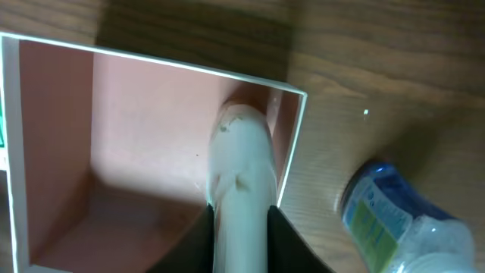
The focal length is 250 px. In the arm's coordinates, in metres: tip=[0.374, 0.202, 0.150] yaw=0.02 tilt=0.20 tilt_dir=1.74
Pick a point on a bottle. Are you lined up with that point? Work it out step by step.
Bottle: at (411, 239)
Spot straight below the gripper: (246, 134)
Gap right in the picture ≈ 0.113 m
Gap up in the picture ≈ -0.049 m
Picture right, in the arm's axes = (cos(yaw), sin(yaw)) = (cos(0.02), sin(0.02)) = (1.000, 0.020)
Picture up, in the arm's axes = (-sin(yaw), cos(yaw)) = (-0.020, 1.000)
Move = gap right × picture right + gap up × picture up = 0.113 × (1.000, 0.020) + (-0.049) × (-0.020, 1.000) = (0.114, -0.047) m
Target = tip + move = (0.374, 0.202) + (0.114, -0.047) = (0.488, 0.155) m
Distance to move = √(0.114² + (-0.047)²) = 0.123 m
Lined up (within 0.02 m)? 0.123 ≥ 0.02, so no
